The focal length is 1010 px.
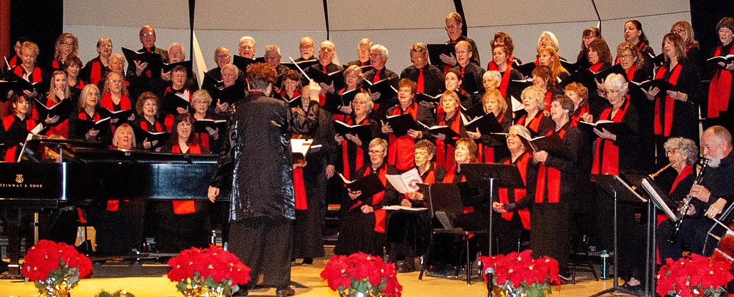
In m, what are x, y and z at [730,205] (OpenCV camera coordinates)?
(2.18, 0.34, 6.13)

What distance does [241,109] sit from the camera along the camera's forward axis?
22.4 ft

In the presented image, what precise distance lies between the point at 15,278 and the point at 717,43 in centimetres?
657

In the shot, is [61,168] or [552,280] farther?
[61,168]

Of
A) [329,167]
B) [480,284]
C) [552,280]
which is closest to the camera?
[552,280]

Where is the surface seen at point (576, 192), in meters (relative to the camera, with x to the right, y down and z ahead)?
(1.60, 0.34, 7.77)

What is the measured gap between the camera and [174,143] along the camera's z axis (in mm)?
8992

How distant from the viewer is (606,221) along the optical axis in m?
8.00

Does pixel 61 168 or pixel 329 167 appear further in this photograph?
pixel 329 167

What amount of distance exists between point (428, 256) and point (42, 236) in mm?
3036

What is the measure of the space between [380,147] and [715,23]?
355 cm

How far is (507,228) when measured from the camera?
27.0 feet

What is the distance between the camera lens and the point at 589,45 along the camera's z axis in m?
8.91

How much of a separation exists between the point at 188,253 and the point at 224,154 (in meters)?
1.52

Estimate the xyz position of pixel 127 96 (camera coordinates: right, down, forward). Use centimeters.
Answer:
(-229, -50, 966)

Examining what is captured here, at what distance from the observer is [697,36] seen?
10042mm

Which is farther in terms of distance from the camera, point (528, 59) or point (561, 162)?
point (528, 59)

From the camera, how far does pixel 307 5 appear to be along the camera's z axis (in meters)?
13.1

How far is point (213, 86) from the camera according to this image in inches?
384

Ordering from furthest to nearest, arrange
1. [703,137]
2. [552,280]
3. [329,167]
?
[329,167] → [703,137] → [552,280]

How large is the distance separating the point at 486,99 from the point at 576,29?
386 centimetres

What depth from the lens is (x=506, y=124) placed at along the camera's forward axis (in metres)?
8.60

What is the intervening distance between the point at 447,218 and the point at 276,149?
1.84 m
